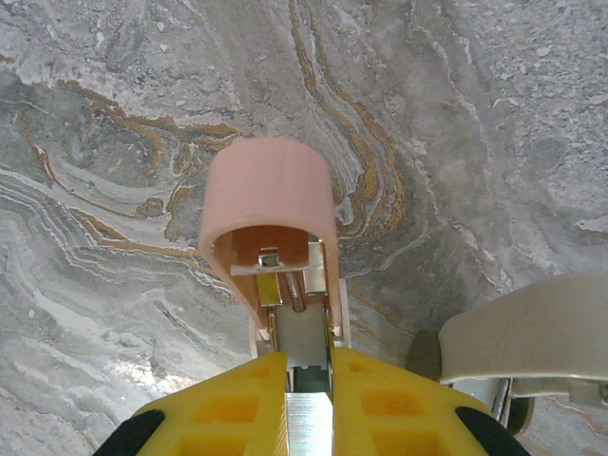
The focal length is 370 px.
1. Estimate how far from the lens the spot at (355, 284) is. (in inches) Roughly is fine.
5 inches.
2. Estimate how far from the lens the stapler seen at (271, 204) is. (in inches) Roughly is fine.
2 inches.
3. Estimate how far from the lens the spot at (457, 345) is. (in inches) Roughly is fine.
4 inches.
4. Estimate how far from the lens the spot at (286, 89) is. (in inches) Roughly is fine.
5 inches.
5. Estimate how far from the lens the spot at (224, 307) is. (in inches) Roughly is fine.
5 inches.
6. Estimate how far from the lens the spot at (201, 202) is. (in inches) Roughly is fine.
5 inches.
